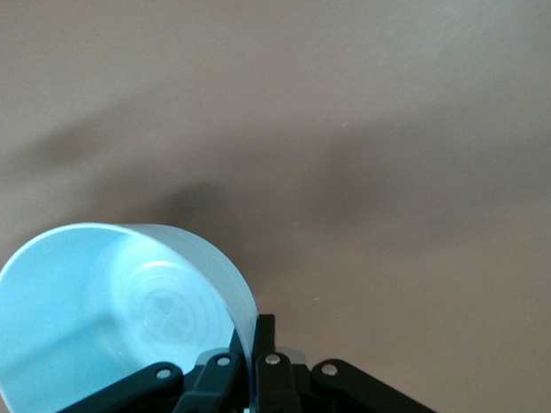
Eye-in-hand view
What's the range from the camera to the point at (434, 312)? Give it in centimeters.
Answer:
28.9cm
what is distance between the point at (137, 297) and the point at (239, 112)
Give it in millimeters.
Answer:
163mm
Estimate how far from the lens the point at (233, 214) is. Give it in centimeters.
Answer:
30.1cm
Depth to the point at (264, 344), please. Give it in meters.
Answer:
0.130m
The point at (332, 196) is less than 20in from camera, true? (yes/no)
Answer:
yes
